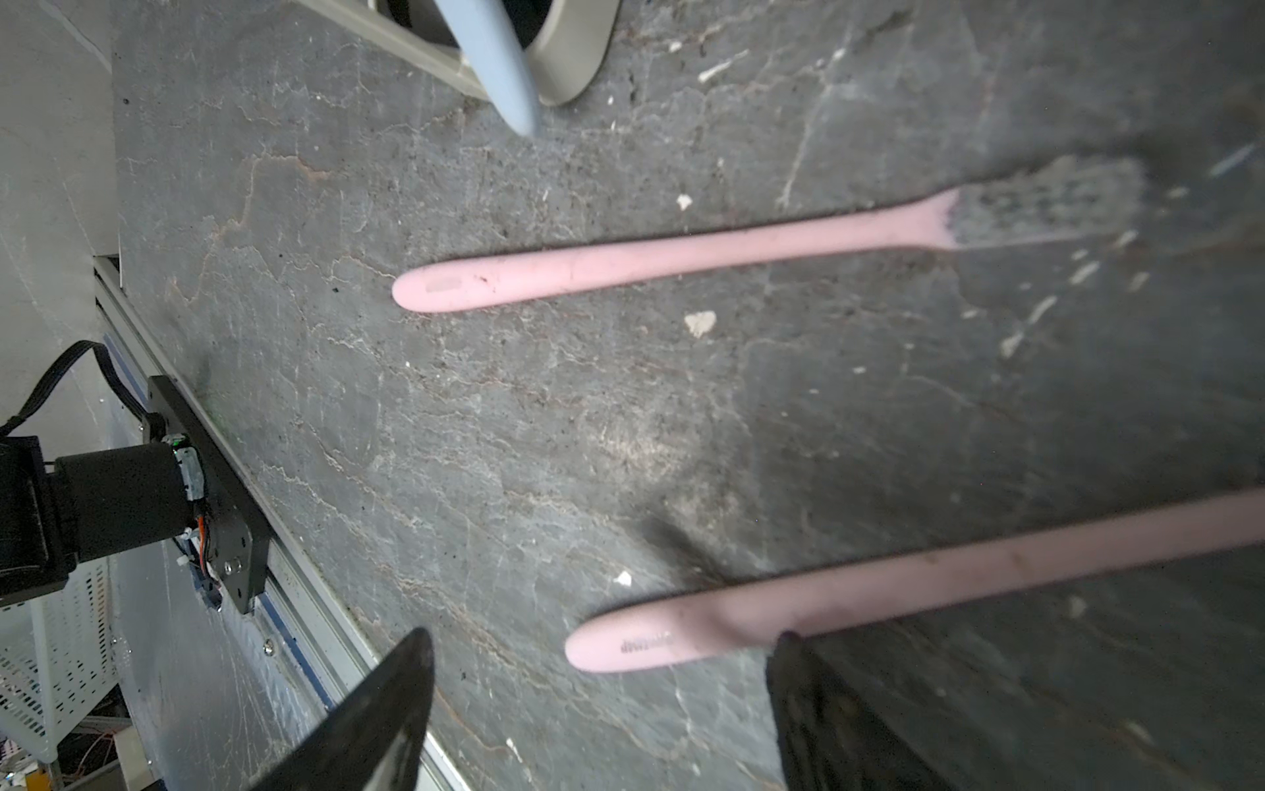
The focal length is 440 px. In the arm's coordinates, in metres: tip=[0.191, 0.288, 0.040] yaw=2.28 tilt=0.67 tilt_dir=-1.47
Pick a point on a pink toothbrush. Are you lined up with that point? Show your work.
Pink toothbrush: at (692, 627)
Spot straight below the gripper: (670, 589)
Offset right in the image ~ 0.007 m
Offset up in the image ~ -0.007 m
Image right, in the arm's axes = (cos(yaw), sin(yaw)) = (cos(2.28), sin(2.28)) = (-0.651, 0.759)
Image up, in the arm's axes = (-sin(yaw), cos(yaw)) = (-0.759, -0.651)
Move = offset right * image right + offset up * image up = 0.007 * (-0.651, 0.759) + (-0.007) * (-0.759, -0.651) = (0.001, 0.010) m
Target = tip + move = (0.191, 0.288) + (0.001, 0.010) = (0.192, 0.298) m
Length of the move = sqrt(0.001**2 + 0.010**2) = 0.010 m
Lined up (within 0.02 m)? 0.010 < 0.02, so yes
